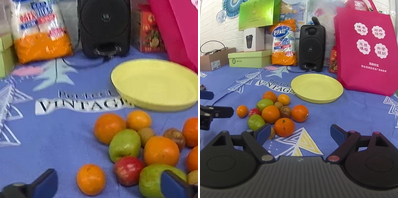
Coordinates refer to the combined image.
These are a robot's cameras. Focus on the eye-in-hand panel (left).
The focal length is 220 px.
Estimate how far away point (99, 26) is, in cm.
49.7
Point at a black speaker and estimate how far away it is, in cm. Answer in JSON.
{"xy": [105, 14], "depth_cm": 48.2}
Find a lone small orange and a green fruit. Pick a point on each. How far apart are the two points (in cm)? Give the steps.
Lone small orange: at (90, 179), depth ≈ 21.8 cm
Green fruit: at (151, 183), depth ≈ 20.4 cm
Gap across the image ≈ 6.0 cm
Depth gap = 21.8 - 20.4 = 1.4 cm
Total distance = sqrt(gap across the image^2 + depth gap^2) = sqrt(6.0^2 + 1.4^2) = 6.2 cm
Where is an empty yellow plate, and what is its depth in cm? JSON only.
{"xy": [157, 84], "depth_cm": 43.4}
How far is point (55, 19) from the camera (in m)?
0.508
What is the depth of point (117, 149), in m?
0.257
